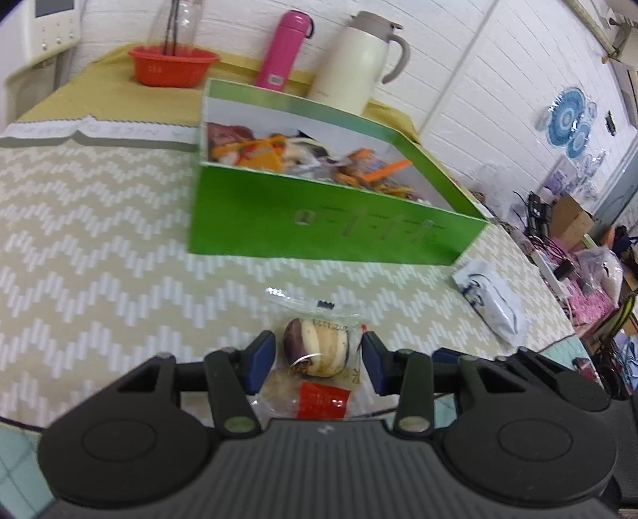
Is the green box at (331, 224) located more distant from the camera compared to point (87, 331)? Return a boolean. True
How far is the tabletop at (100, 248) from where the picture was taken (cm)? 15.3 cm
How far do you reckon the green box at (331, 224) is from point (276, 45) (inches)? 19.5 in
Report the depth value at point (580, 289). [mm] 938 mm
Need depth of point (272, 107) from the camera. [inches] 12.4 in
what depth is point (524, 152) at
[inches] 37.7 in
